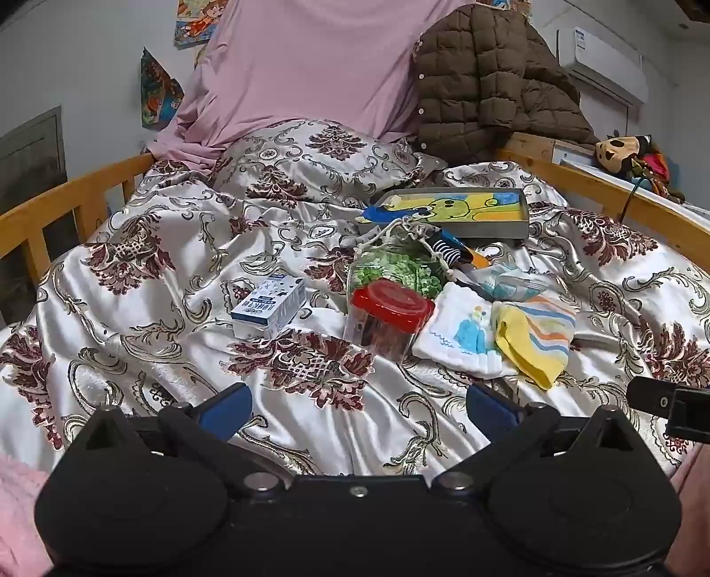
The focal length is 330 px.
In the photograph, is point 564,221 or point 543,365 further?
point 564,221

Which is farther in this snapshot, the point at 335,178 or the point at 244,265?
the point at 335,178

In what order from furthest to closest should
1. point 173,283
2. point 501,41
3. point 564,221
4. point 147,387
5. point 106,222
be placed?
point 501,41, point 564,221, point 106,222, point 173,283, point 147,387

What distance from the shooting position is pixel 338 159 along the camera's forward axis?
0.853 metres

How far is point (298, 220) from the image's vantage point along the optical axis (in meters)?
0.726

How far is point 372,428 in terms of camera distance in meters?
0.252

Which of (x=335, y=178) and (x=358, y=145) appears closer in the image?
(x=335, y=178)

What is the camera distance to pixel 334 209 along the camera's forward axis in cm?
79.7

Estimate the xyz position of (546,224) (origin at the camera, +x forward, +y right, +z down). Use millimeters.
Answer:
(585, 380, -162)

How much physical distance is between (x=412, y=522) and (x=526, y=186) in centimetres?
88.3

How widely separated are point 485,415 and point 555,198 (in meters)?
0.780

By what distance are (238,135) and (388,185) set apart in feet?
1.804

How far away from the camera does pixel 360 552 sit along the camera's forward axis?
0.138 feet

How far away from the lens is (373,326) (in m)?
0.349

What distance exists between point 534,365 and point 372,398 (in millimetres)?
187

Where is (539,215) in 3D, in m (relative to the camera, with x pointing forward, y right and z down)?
(0.606, 0.378, -0.186)

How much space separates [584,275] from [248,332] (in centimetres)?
53.0

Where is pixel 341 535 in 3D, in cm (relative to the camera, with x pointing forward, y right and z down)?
(4.6, -0.3, 3.9)

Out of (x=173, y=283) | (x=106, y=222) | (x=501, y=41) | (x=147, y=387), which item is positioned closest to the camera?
(x=147, y=387)

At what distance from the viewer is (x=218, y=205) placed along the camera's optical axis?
67.2 centimetres

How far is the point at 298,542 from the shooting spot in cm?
4.4

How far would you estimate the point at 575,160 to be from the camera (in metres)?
0.755

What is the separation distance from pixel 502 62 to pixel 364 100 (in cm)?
59.4
